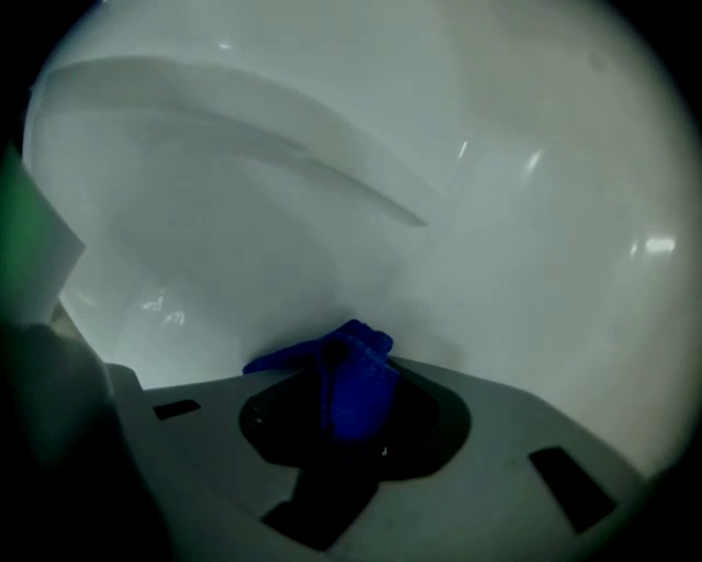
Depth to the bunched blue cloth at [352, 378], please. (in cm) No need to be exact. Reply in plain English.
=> The image puts the bunched blue cloth at [352, 378] at a depth of 8 cm.
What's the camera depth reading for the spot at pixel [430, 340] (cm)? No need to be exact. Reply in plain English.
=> The depth of the spot at pixel [430, 340] is 9 cm.
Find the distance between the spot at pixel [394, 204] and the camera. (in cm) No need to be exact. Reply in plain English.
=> Looking through the camera, the spot at pixel [394, 204] is about 7 cm away.
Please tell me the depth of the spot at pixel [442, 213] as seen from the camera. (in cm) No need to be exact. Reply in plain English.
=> The spot at pixel [442, 213] is at a depth of 8 cm.
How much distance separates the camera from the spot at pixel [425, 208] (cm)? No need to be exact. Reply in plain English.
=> From the viewpoint of this photo, the spot at pixel [425, 208] is 8 cm away.
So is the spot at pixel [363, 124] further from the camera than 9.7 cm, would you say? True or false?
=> false
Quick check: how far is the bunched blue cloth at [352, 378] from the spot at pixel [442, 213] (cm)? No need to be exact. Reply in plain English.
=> Measured in 3D, the distance from the bunched blue cloth at [352, 378] to the spot at pixel [442, 213] is 10 cm.
